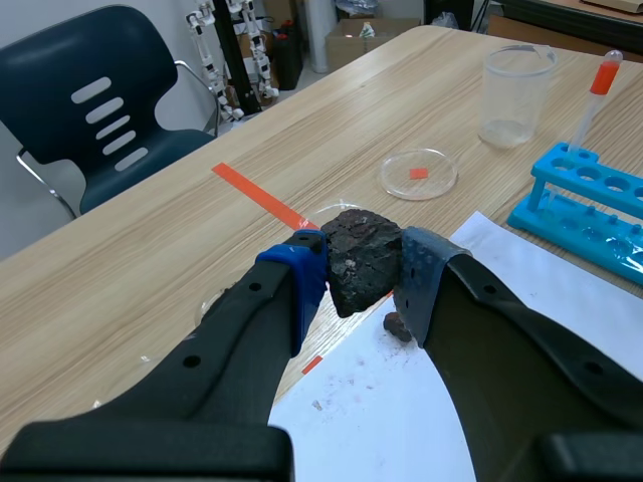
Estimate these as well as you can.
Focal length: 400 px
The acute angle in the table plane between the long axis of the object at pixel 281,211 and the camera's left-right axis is 47 deg.
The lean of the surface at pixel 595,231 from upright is 87 deg.
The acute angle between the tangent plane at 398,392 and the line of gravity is 89 deg.
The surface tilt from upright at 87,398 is 90 deg.
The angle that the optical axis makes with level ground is 46 deg.
